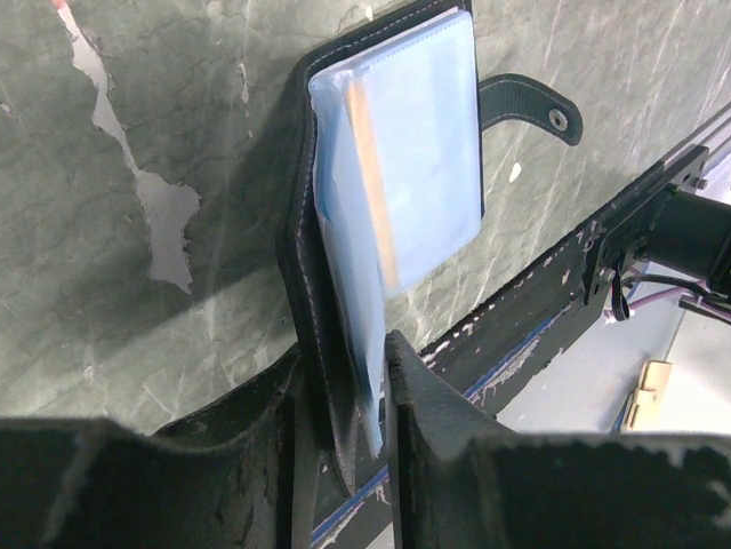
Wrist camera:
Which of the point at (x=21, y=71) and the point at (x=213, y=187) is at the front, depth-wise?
point at (x=21, y=71)
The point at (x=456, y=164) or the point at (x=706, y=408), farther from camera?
point at (x=706, y=408)
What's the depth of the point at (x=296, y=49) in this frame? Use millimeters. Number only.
143
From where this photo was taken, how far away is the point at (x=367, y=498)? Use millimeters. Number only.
272
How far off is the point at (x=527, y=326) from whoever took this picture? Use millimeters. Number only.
342
